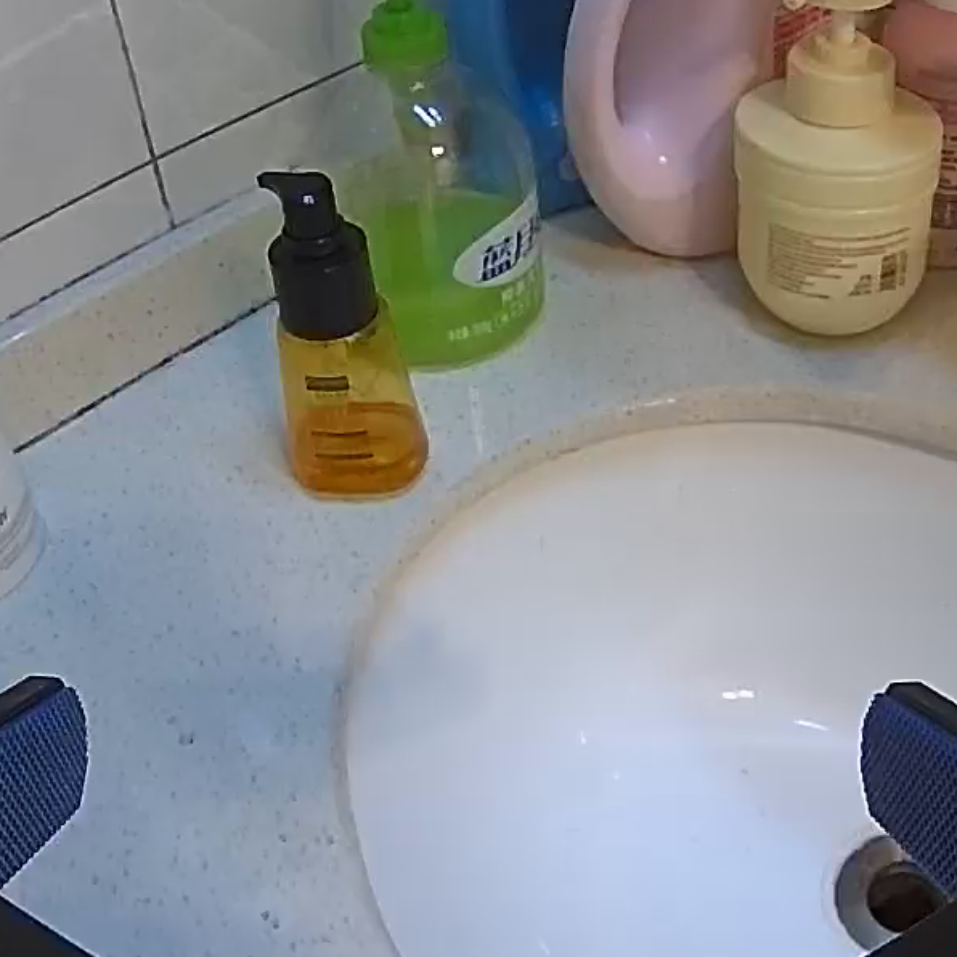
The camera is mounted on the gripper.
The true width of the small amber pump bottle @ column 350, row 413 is 3.5 centimeters.
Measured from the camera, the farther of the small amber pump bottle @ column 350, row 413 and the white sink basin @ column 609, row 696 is the white sink basin.
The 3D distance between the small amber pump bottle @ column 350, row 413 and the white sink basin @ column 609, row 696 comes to 16.6 centimeters.
